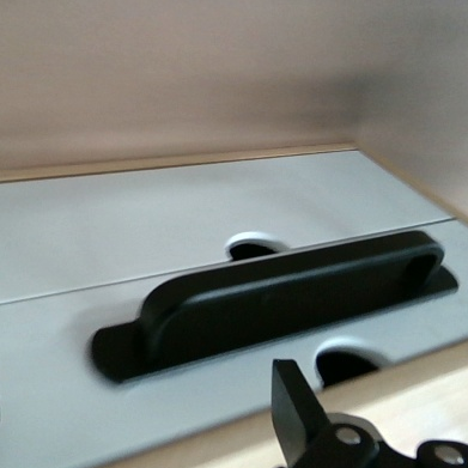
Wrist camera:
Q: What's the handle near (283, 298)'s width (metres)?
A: 0.038 m
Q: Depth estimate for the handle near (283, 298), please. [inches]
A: 8.5 in
